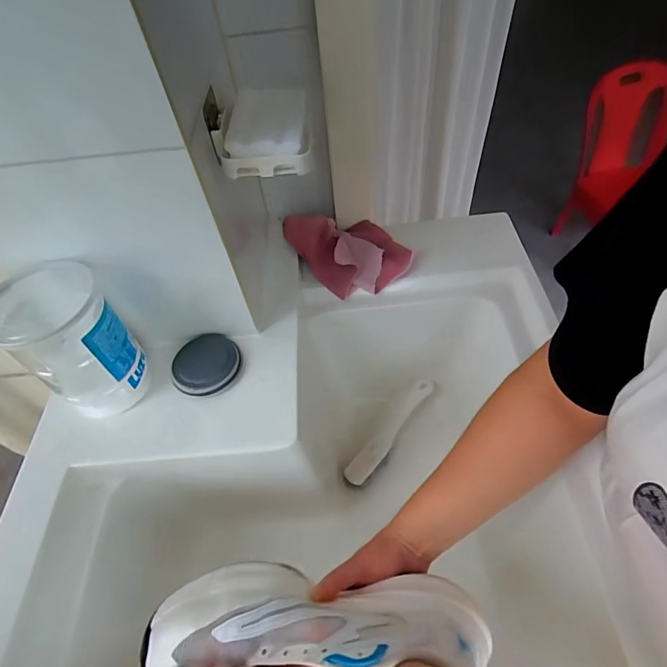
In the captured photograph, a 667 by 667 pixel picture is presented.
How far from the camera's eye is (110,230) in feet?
1.351

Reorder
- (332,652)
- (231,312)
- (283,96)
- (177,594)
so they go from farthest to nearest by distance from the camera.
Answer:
(231,312) → (283,96) → (177,594) → (332,652)

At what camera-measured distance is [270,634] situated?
1.109 feet

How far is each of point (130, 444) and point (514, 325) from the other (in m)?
0.508

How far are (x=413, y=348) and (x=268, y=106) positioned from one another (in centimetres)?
36.9

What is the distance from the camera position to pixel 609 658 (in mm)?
350

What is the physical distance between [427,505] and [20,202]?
46.9cm

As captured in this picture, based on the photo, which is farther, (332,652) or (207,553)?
(207,553)

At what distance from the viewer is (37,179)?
14.08 inches

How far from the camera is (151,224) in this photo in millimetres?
422

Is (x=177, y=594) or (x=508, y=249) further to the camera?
(x=508, y=249)

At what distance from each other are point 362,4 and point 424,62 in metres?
0.199

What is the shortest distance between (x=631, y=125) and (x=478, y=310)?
1.607 m

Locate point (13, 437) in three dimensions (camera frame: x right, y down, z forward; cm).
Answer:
(-80.8, 26.1, 106.7)

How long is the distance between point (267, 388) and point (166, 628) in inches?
9.20

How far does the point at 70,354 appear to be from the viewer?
1.292 ft

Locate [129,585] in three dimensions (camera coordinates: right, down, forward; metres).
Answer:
(-0.231, 0.286, 0.479)

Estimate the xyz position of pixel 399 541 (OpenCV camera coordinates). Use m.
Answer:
(0.065, 0.206, 0.420)

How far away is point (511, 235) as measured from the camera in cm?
63.1

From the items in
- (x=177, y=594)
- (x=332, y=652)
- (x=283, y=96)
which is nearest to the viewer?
(x=332, y=652)

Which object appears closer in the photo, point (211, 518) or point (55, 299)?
point (55, 299)

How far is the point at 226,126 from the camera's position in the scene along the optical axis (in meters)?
0.399

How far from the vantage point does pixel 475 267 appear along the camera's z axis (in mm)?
607
